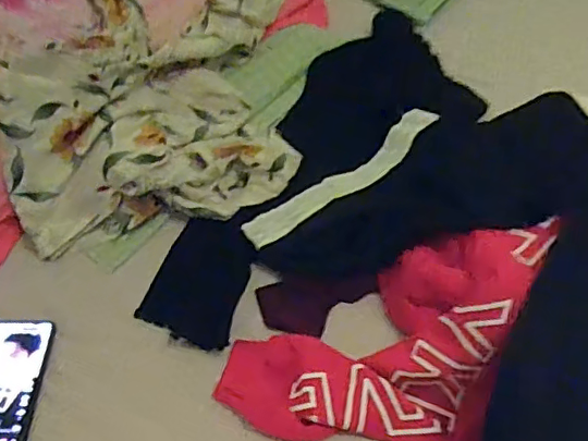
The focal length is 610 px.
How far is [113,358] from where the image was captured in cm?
66.0

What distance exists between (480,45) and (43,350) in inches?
29.20

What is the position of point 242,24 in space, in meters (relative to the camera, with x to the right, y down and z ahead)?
(-0.075, -0.279, 0.861)

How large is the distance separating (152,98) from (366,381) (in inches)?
17.44

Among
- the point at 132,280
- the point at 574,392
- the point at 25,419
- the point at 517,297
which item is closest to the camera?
the point at 574,392

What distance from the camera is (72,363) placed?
0.66m

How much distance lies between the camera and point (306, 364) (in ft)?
2.07

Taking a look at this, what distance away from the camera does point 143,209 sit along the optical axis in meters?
0.74

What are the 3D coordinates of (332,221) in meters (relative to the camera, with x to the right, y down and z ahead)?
(0.044, 0.001, 0.718)

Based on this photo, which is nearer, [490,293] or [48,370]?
[490,293]

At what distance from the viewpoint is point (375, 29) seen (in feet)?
3.18

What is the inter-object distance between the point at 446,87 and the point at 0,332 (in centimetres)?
68.4

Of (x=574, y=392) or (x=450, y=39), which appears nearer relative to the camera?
(x=574, y=392)

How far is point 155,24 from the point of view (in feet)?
2.55

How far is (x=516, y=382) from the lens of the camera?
511mm

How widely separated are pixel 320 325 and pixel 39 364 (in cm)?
31.9

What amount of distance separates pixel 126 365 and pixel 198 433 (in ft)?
0.37

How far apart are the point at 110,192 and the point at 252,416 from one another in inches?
12.13

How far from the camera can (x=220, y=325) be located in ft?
2.17

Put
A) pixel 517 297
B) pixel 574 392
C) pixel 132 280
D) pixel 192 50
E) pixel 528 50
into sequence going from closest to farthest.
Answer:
pixel 574 392 < pixel 517 297 < pixel 132 280 < pixel 192 50 < pixel 528 50

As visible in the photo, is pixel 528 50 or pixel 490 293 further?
pixel 528 50

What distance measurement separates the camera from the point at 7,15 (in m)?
0.68

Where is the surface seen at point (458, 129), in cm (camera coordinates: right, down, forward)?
(19.1, -10.7, 72.4)
